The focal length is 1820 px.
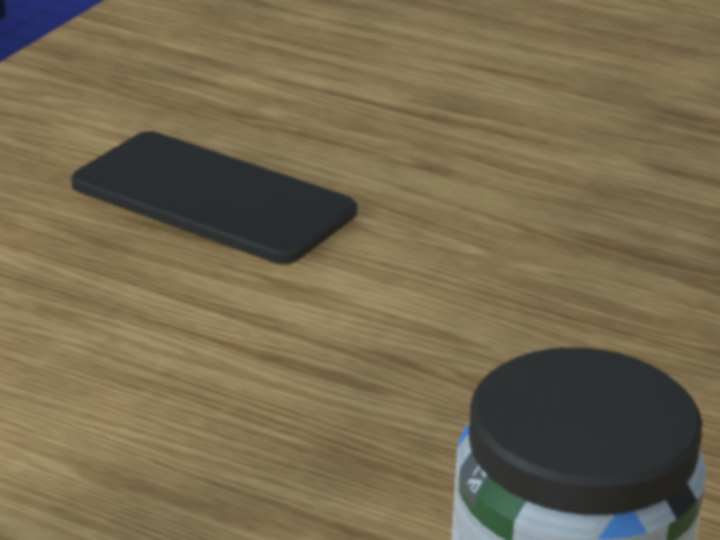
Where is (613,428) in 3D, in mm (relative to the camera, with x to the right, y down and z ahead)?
(80, 50, 572)

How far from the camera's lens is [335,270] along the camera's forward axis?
89.0 centimetres

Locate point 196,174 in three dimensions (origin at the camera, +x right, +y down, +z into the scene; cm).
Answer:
(-8.6, -5.0, 95.4)

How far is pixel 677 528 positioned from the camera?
568 millimetres

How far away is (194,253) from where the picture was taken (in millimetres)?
901

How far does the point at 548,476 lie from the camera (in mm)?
553

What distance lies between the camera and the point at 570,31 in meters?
1.14

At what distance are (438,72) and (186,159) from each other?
19.2 cm

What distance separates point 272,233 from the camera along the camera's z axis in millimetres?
904

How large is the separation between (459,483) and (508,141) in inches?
17.74

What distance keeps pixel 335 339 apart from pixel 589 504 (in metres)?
0.30

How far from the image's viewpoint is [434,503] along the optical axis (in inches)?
29.10

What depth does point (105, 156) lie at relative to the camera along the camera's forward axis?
96.8 cm

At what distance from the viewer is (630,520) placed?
559 mm

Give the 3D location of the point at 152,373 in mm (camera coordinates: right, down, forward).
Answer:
(-92, 46, 813)
